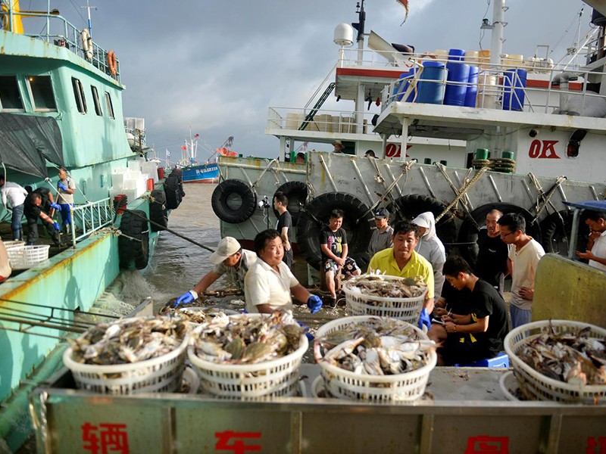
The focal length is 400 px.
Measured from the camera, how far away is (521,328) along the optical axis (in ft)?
9.52

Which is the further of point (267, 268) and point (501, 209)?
point (501, 209)

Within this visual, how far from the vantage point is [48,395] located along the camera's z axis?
2100 millimetres

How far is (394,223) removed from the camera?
8672 mm

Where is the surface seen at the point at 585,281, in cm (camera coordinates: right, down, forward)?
(224, 43, 320)

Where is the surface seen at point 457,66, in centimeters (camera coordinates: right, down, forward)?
(367, -380, 955)

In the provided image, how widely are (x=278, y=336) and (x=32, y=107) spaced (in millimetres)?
8376

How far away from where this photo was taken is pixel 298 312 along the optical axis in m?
6.52

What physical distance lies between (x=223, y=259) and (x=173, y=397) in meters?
1.85

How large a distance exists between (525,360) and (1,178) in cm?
816

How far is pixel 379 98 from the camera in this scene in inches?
703

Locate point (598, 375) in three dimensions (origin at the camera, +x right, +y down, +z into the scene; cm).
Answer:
(163, 82, 223)

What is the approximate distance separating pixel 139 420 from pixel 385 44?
59.0 ft

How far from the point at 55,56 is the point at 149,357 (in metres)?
7.98

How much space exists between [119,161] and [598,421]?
496 inches

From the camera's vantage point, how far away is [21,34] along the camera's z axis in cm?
748

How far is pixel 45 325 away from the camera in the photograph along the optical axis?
2.74 metres

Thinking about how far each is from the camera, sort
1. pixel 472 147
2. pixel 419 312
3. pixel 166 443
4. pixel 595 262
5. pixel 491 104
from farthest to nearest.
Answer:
pixel 472 147
pixel 491 104
pixel 595 262
pixel 419 312
pixel 166 443

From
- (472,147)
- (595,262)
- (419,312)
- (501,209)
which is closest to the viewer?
(419,312)

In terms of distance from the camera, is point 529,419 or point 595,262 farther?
point 595,262

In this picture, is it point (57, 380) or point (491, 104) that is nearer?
point (57, 380)

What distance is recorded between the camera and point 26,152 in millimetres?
6496

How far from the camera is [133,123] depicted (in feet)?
62.7
